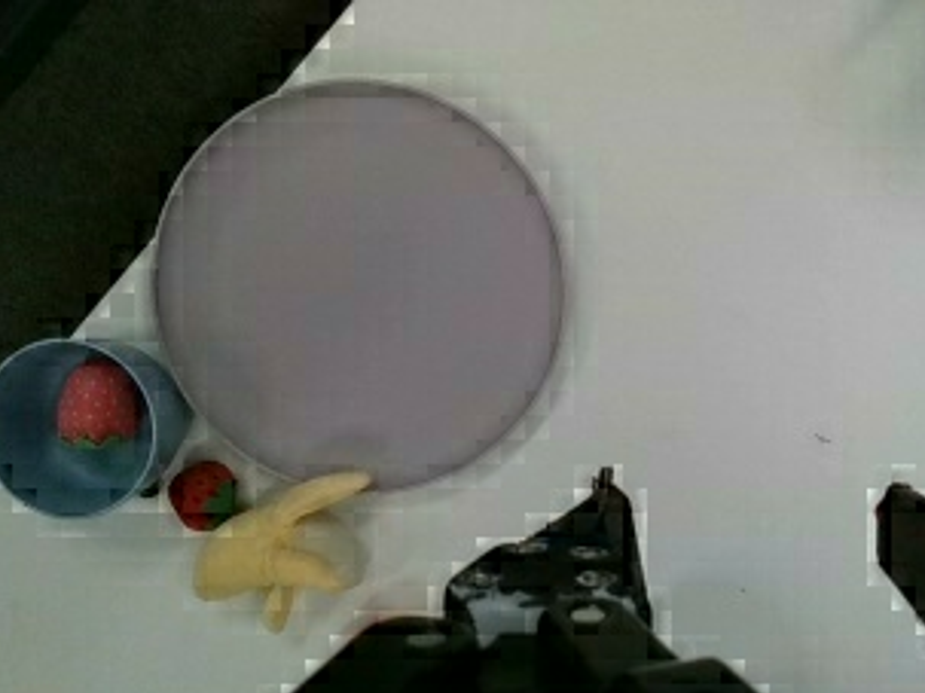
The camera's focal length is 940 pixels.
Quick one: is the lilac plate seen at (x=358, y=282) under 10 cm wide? No.
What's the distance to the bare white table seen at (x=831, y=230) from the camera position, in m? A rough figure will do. 0.56 m.
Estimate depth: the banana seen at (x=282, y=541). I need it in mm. 512 mm.
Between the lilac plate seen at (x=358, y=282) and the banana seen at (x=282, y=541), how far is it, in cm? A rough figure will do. 15 cm.
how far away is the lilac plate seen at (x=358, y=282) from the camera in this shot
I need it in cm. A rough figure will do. 54 cm.
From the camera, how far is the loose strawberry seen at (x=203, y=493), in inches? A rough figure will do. 21 in.
